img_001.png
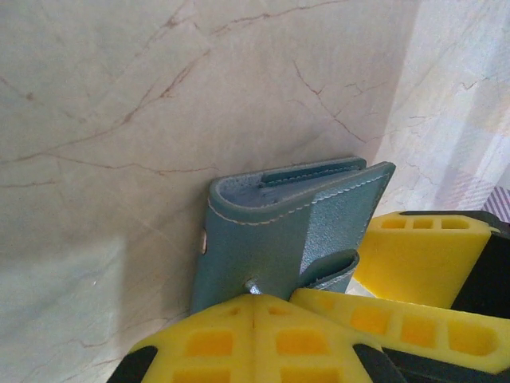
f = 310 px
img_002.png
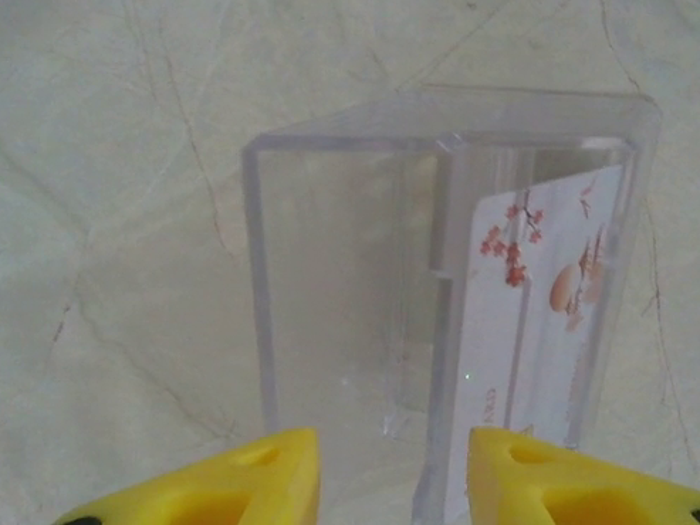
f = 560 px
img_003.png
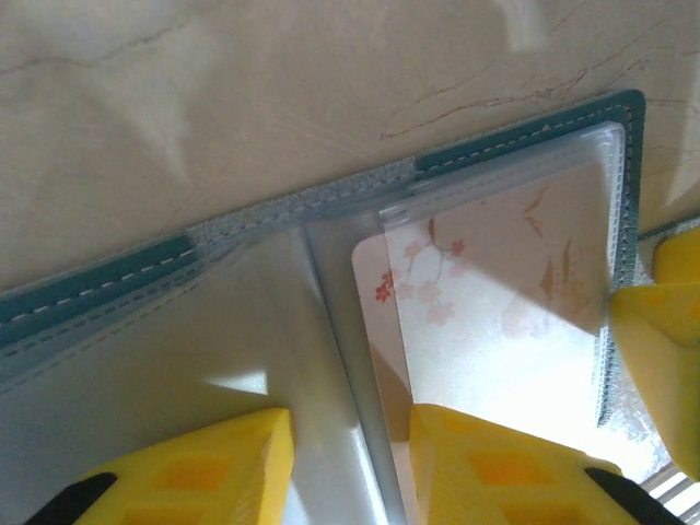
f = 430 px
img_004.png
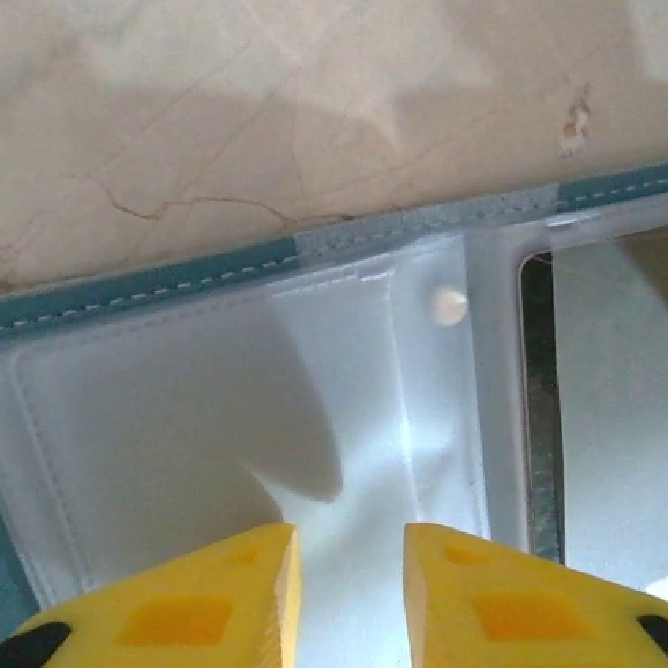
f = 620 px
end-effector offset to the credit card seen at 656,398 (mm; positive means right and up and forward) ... (+56, +10, +27)
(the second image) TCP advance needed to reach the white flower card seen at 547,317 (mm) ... 49
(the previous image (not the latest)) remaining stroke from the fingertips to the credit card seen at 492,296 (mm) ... 16
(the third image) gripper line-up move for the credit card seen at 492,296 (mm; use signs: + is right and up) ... (+33, +23)
